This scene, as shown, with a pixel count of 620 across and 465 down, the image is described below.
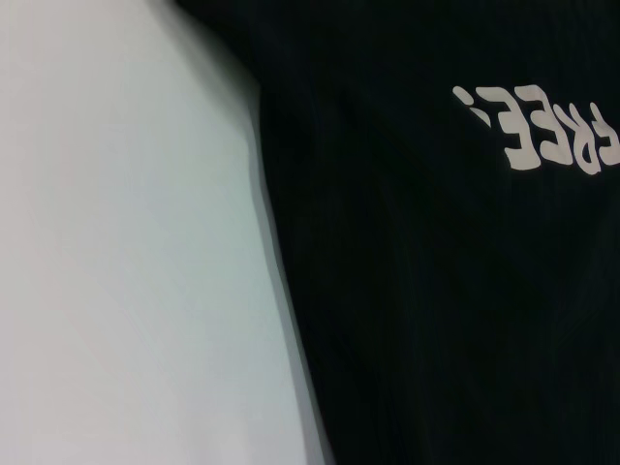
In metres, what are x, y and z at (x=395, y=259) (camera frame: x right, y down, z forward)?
(0.034, 0.009, 0.216)

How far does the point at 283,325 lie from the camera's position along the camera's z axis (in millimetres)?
198

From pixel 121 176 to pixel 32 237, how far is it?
34mm

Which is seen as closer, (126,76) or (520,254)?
(126,76)

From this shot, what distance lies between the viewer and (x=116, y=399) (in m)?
0.159

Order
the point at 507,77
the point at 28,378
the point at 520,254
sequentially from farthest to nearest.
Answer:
the point at 507,77, the point at 520,254, the point at 28,378

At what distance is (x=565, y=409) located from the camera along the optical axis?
26.3 cm

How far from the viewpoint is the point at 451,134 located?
0.285 metres

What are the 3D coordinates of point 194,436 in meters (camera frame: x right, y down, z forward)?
(-0.031, 0.056, 0.167)

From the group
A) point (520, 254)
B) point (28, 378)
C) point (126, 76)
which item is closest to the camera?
point (28, 378)

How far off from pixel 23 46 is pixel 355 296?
132 mm

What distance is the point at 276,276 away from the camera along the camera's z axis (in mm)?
204

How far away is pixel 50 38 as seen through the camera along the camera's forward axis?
187 millimetres

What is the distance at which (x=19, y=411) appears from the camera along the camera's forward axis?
144 mm

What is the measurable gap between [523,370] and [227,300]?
139 mm

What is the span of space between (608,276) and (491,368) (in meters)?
0.131

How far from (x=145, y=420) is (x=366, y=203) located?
110mm

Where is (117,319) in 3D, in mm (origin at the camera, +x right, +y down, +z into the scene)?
(-52, 23, 166)

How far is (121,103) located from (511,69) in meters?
0.252

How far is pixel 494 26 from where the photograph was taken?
36.4 cm

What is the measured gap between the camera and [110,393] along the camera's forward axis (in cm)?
15.8

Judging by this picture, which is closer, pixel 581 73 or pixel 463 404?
pixel 463 404
